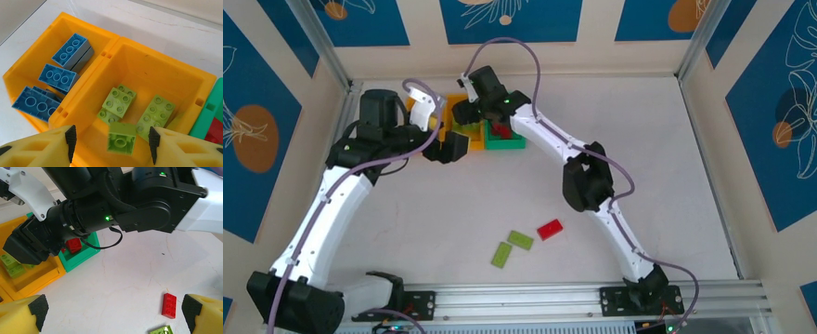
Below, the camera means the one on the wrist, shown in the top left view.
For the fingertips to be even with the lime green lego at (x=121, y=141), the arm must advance 34 mm.
